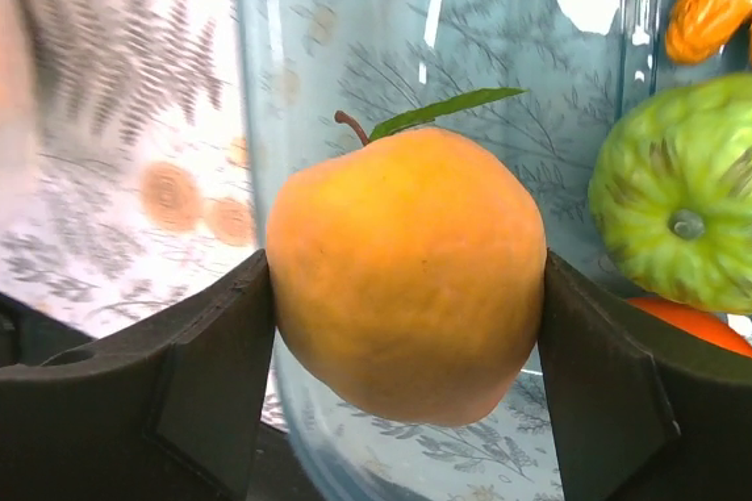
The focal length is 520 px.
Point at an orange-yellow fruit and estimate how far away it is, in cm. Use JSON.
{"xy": [406, 241], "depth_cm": 10.9}
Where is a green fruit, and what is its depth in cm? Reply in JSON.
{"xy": [713, 182], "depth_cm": 13.4}
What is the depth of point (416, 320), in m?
0.110
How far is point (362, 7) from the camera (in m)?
0.231
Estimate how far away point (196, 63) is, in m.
0.261
